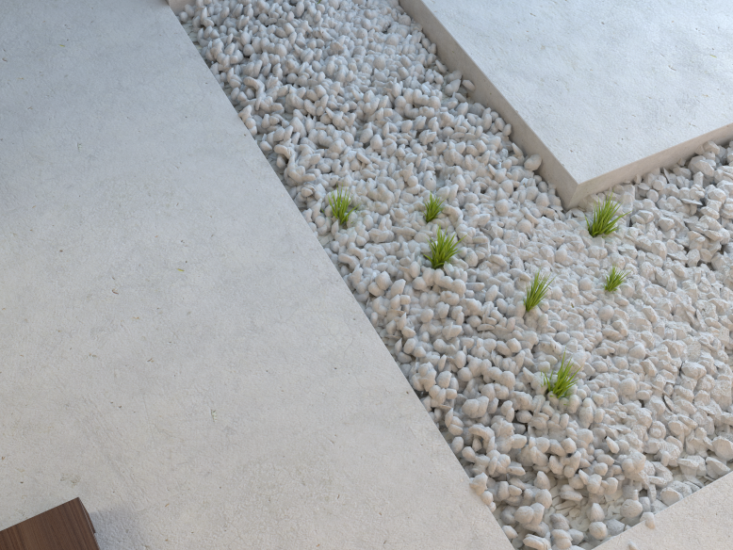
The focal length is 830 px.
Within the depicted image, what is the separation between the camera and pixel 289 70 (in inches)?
101

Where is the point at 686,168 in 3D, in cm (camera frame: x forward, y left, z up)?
(255, -95, 31)

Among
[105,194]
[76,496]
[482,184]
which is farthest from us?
[482,184]

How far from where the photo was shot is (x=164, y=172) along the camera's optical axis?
2281mm

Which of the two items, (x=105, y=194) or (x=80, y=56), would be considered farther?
(x=80, y=56)

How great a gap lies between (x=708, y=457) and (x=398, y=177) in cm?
108

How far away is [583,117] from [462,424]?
1.04 metres

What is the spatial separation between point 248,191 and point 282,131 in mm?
233

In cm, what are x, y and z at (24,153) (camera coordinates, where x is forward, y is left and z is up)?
(227, 93, 33)

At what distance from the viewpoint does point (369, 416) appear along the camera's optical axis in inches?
75.2

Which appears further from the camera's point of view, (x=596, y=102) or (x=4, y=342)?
(x=596, y=102)

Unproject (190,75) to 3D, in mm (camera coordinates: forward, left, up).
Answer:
(2509, 522, 587)

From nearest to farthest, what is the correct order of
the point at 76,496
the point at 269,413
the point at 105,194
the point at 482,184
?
the point at 76,496, the point at 269,413, the point at 105,194, the point at 482,184

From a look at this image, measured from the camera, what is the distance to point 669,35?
272 centimetres

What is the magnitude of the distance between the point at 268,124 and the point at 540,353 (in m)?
1.02

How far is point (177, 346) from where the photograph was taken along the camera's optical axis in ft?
6.47

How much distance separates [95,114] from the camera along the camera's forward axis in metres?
2.38

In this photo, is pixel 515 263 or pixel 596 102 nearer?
pixel 515 263

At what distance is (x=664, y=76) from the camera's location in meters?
2.60

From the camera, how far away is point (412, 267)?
7.03 ft

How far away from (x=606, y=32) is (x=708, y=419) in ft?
4.25

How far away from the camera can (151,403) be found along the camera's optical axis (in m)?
1.88

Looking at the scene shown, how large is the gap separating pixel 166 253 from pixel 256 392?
1.52 feet
